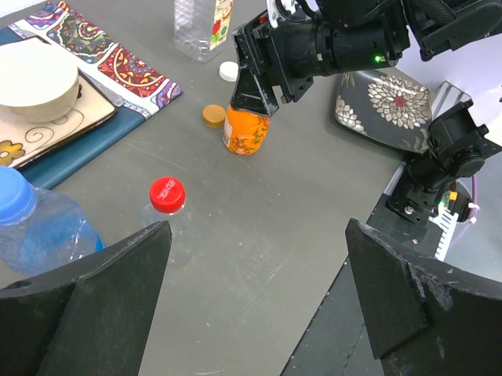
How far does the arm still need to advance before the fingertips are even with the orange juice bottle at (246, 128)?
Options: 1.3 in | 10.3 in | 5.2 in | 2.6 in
10.3 in

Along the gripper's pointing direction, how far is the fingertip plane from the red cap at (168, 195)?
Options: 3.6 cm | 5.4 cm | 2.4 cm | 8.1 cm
8.1 cm

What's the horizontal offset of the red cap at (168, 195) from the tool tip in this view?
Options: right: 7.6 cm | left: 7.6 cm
left: 7.6 cm

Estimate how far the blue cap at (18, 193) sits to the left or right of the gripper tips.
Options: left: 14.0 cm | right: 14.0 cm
left: 14.0 cm

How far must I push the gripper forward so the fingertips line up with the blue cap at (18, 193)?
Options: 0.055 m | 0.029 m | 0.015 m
0.029 m

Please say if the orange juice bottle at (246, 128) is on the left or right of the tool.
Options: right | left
left

